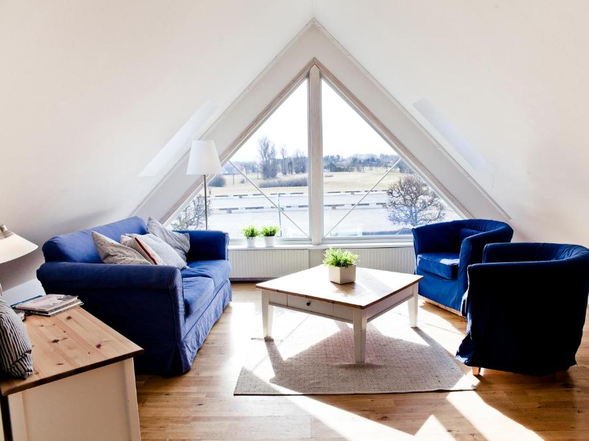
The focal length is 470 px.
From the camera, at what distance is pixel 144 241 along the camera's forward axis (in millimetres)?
3700

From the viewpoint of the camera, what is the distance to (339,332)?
3755mm

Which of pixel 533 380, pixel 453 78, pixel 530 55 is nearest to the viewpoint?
pixel 530 55

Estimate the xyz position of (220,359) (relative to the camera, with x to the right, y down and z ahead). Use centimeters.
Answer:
(-52, 99, 331)

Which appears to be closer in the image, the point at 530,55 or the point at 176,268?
the point at 530,55

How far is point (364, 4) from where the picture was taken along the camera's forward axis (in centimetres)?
356

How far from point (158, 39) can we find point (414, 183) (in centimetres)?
347

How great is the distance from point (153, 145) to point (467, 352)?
302 cm

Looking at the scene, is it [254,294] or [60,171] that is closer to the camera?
[60,171]

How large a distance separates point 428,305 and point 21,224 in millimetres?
3397

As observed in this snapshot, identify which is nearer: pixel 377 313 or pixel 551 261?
pixel 551 261

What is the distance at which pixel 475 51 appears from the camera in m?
2.83

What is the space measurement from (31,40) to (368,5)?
8.15 ft

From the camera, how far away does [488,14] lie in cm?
236

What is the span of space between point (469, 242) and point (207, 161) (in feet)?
8.35

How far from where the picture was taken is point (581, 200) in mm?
3312

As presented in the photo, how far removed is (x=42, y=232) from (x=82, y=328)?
1448 mm

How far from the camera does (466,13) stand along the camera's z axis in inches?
99.8

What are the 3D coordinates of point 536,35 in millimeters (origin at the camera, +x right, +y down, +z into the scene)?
(1142, -876, 2169)

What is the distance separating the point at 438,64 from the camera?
3.46 metres

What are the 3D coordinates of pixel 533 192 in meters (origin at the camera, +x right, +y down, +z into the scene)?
(2.03, -0.24, 3.90)

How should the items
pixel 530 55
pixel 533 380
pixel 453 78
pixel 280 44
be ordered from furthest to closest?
pixel 280 44
pixel 453 78
pixel 533 380
pixel 530 55

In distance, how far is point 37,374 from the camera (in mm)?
1820
